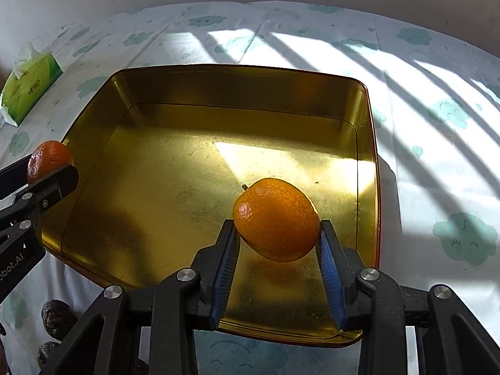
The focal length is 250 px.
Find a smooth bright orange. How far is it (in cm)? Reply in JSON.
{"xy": [275, 218], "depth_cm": 10.3}
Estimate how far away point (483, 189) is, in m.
0.175
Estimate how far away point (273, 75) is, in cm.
19.2
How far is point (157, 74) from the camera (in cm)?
20.3
